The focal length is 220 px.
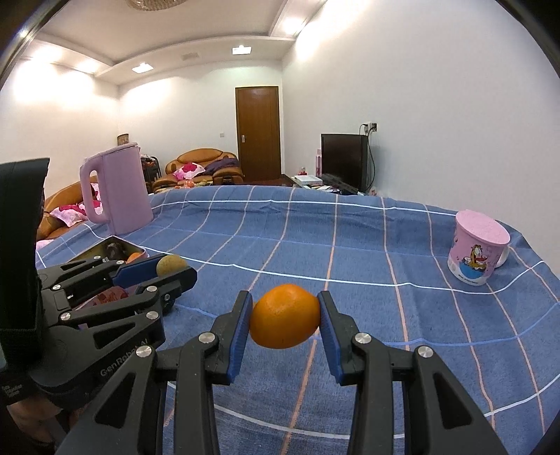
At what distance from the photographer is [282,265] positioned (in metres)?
0.301

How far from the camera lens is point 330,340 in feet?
0.270

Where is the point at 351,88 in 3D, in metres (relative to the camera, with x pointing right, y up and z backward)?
(0.626, 1.380, -1.506)

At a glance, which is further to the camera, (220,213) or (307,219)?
(220,213)

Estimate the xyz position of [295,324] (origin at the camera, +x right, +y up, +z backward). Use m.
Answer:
(0.007, -0.041, -0.100)

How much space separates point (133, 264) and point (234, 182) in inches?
131.57

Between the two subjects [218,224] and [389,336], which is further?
[218,224]

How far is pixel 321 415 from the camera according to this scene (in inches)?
4.58

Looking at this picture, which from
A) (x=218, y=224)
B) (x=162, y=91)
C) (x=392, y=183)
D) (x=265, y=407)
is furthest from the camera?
(x=162, y=91)

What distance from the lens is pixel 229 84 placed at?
3.376m

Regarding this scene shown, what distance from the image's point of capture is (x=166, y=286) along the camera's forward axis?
13.1 centimetres

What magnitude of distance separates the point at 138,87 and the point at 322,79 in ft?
12.457

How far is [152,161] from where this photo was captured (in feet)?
11.149

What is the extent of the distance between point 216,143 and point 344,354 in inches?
176.19

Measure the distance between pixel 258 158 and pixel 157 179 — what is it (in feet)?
6.763

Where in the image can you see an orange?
[284,321]

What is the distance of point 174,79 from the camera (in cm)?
301.2

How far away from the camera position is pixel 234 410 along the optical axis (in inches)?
4.83
